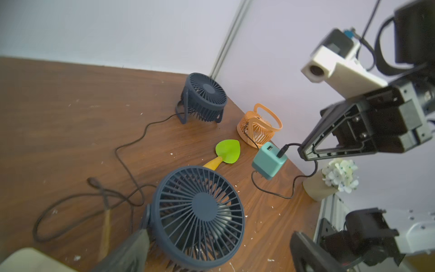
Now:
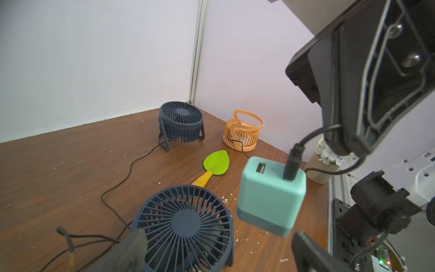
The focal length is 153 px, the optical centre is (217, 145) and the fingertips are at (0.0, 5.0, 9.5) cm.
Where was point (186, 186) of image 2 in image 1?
[207, 170]
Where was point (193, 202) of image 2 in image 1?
[212, 188]
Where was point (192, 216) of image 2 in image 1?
[210, 202]
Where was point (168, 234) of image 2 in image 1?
[188, 213]
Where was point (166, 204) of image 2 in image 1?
[187, 182]
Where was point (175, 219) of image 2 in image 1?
[195, 201]
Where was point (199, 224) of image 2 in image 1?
[216, 212]
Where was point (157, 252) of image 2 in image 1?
[177, 228]
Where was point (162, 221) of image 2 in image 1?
[183, 199]
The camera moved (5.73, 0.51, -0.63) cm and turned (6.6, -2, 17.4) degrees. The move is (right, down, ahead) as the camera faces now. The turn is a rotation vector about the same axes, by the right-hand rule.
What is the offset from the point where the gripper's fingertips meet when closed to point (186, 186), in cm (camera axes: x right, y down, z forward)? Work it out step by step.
Match in image 1: (207, 170)
Lens distortion: small
Corrected for the turn = (207, 170) rotated by (-6.6, 2, -17.4) degrees = (223, 189)
Disparity in x = 223 − 186 = 37 px
Pixels from centre = 223 − 217 = 6 px
Depth = (focal length × move right − pixels from centre × move ahead) / disparity = (153 × 5.73 − 6 × (-0.63)) / 37 = (876.69 − (-3.78)) / 37 = 880.47 / 37 = 23.8 cm
Right of the camera ≈ -4.9 cm
Down from the camera ≈ 5.9 cm
Offset = (right, down, depth) − fingertips = (-4.9, 5.9, 23.8) − (0.0, 5.0, 9.5) = (-4.9, 0.9, 14.3) cm
Between the fingers? no
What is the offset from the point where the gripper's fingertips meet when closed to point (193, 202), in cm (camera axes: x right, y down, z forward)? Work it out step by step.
Match in image 1: (212, 188)
Lens distortion: small
Corrected for the turn = (212, 188) rotated by (-6.6, 2, -17.4) degrees = (234, 206)
Disparity in x = 234 − 193 = 41 px
Pixels from centre = 234 − 217 = 17 px
Depth = (focal length × move right − pixels from centre × move ahead) / disparity = (153 × 5.73 − 17 × (-0.63)) / 41 = (876.69 − (-10.71)) / 41 = 887.4 / 41 = 21.6 cm
Right of the camera ≈ -3.4 cm
Down from the camera ≈ 7.5 cm
Offset = (right, down, depth) − fingertips = (-3.4, 7.5, 21.6) − (0.0, 5.0, 9.5) = (-3.4, 2.5, 12.1) cm
Between the fingers? no
